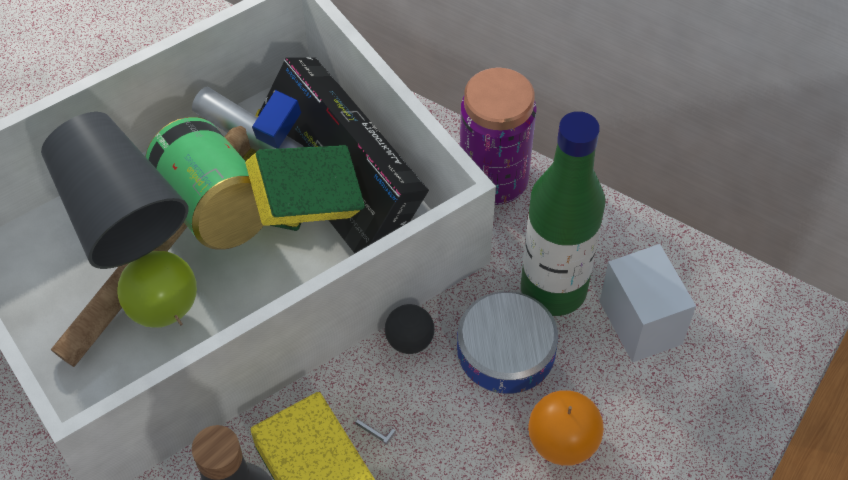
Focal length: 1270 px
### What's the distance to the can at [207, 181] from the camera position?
1061 mm

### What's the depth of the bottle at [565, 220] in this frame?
1000 mm

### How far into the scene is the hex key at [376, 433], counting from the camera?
1056 mm

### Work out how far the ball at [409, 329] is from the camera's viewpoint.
1069 mm

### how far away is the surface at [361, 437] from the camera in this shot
1059 mm

